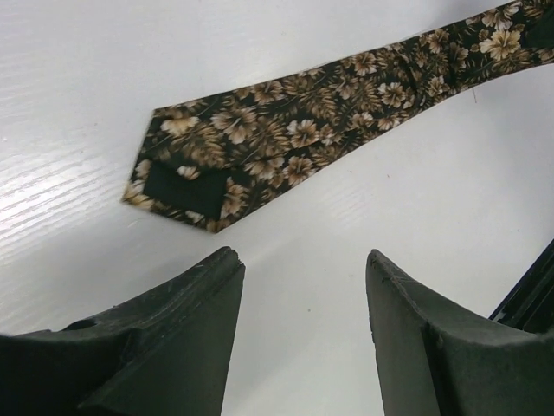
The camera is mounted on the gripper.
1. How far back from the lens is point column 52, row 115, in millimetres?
200 mm
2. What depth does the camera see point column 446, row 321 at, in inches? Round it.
3 in
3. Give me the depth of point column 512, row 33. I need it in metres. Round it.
0.29 m
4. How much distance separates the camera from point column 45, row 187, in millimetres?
197 mm
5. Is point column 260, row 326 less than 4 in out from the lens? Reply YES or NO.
NO
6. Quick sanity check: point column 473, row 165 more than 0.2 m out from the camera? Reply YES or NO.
YES
